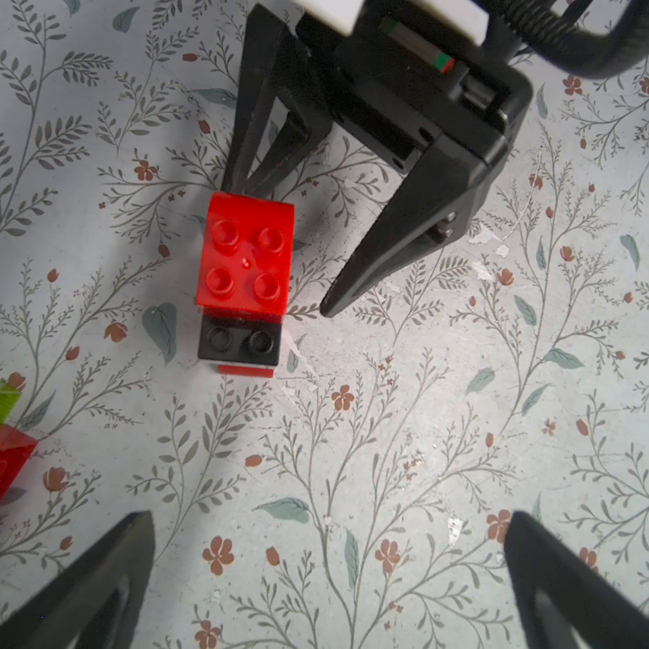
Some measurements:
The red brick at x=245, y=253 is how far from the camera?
0.134 m
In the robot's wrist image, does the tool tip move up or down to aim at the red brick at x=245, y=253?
up
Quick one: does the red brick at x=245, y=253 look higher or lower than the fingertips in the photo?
higher
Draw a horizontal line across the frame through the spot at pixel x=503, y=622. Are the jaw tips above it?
yes
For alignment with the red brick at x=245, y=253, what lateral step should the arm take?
left by 0.029 m
